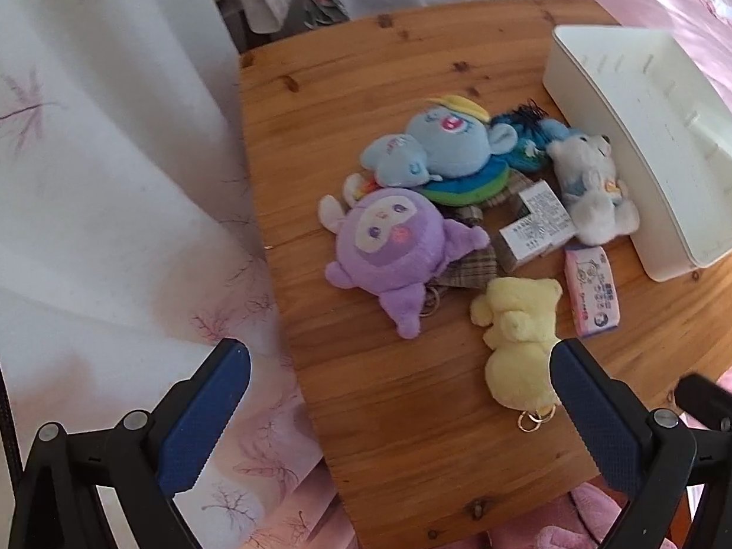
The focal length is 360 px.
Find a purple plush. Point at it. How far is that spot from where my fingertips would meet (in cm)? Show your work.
Where the fingertips would meet: pixel (396, 332), depth ≈ 13.1 cm
Purple plush: pixel (390, 248), depth ≈ 26.9 cm
Forward = object depth - fingertip depth = 26.9 - 13.1 = 13.8 cm
Right of the fingertips ≈ -0.5 cm
Down from the fingertips ≈ -2.7 cm
Straight-line distance = √(forward² + right² + down²) = √(13.8² + (-0.5)² + (-2.7)²) = 14.1 cm
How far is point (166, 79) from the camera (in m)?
0.290
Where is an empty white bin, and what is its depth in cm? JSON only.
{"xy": [661, 139], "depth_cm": 38.4}
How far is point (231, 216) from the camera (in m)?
0.483
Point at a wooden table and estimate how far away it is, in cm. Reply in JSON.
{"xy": [396, 411], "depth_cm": 28.5}
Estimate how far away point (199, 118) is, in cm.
35.9
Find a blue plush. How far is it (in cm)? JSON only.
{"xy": [443, 139], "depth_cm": 30.1}
